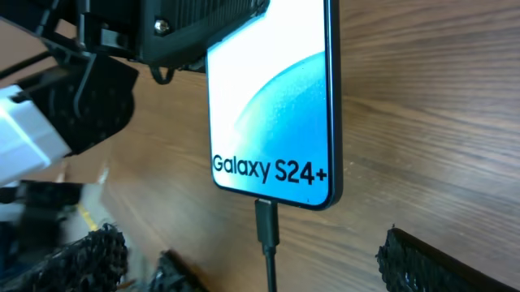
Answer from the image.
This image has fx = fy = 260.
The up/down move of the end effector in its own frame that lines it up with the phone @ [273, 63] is 57 millimetres up.
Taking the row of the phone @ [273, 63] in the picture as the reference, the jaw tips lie below it.
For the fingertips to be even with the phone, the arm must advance 36 millimetres.
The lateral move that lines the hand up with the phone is 6 millimetres right.
